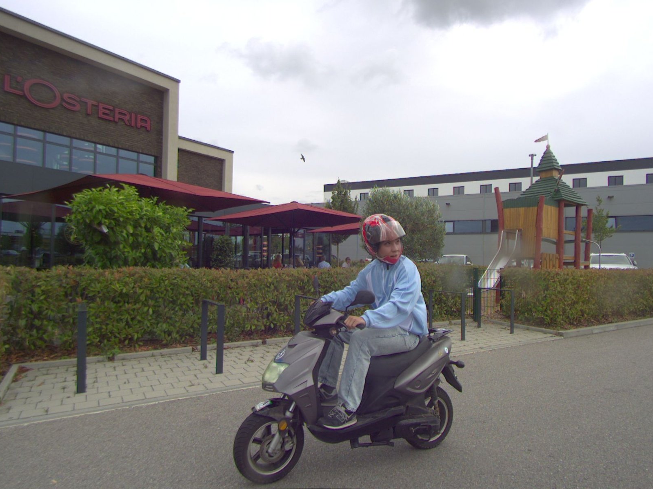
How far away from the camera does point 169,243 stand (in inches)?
266

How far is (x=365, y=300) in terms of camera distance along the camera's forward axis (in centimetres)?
326

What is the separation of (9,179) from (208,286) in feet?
28.9

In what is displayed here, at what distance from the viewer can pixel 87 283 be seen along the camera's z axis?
5206 mm

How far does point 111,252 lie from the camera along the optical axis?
6.42 metres

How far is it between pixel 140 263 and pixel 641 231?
35636 mm

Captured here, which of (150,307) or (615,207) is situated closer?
(150,307)

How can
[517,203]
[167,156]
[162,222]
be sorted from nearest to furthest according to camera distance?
[162,222] < [517,203] < [167,156]

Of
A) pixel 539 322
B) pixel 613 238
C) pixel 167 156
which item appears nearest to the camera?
pixel 539 322

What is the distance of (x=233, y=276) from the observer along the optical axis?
6.46 meters

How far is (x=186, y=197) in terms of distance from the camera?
1146 centimetres

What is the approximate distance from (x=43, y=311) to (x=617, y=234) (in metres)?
36.4

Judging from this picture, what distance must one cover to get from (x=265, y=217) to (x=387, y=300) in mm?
12996

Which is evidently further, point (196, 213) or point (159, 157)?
point (159, 157)

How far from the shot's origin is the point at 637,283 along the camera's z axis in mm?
10135

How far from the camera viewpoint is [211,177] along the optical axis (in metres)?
21.6

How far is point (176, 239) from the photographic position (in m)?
7.05

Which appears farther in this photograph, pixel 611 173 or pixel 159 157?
pixel 611 173

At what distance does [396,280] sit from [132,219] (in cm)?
506

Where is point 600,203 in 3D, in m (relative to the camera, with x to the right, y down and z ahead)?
(21.22, -3.09, 31.60)

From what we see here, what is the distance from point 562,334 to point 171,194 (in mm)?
10046

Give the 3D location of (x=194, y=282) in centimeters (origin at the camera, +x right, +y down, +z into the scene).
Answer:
(-197, 54, 596)

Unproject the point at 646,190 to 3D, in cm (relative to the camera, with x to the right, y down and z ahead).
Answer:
(2373, -386, 3033)
